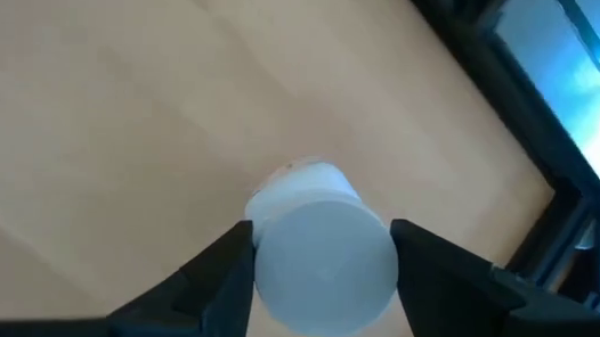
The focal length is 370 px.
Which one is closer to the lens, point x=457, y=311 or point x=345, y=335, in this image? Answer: Point x=457, y=311
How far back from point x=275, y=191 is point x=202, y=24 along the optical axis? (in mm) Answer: Around 75 mm
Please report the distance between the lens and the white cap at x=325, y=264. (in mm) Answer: Around 98 mm
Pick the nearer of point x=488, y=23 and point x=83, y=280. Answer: Point x=83, y=280
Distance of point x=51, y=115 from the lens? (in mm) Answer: Around 167 mm
